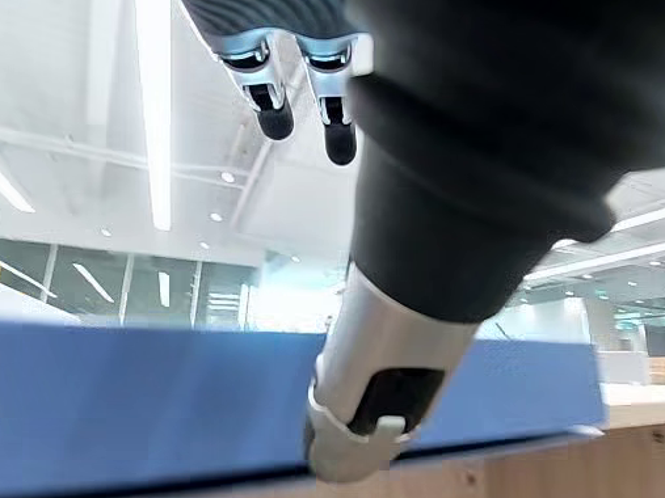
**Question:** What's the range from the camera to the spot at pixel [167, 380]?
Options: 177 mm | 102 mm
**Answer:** 102 mm

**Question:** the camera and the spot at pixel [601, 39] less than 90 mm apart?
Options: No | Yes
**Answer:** Yes

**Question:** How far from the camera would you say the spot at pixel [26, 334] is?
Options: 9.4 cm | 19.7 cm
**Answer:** 9.4 cm

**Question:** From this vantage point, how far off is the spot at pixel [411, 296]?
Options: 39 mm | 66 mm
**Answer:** 66 mm

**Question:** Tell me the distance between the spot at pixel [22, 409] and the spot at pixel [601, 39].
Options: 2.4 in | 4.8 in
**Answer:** 4.8 in

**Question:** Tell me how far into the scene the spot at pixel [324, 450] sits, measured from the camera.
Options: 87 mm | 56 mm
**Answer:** 87 mm

